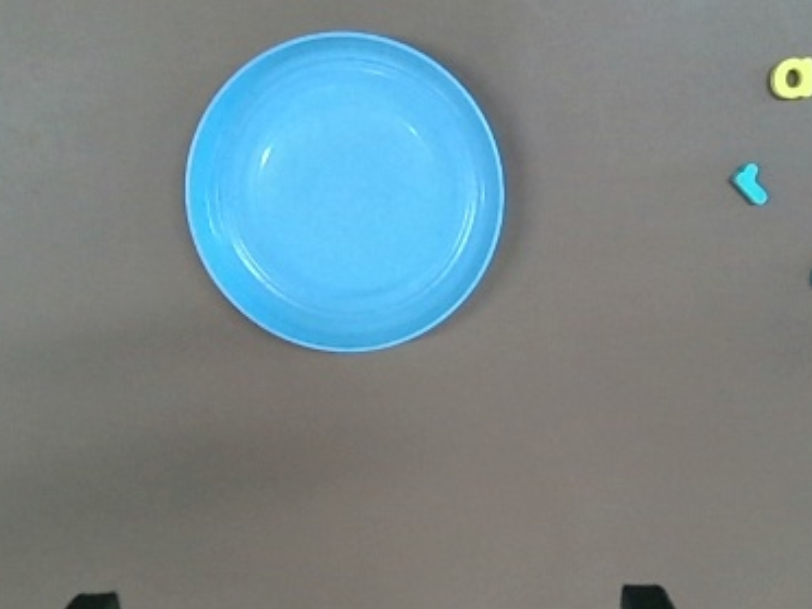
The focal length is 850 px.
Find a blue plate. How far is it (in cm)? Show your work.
Location: (343, 171)
Edge pixels: (186, 192), (503, 192)
Size in pixels = 503 − 186 = 317 px
True size ≈ 19.6 cm
Depth = focal length × true size ÷ size in pixels = 850 × 19.6 ÷ 317 = 52.6 cm
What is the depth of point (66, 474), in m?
0.588
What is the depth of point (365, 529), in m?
0.592
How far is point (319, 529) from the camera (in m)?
0.593
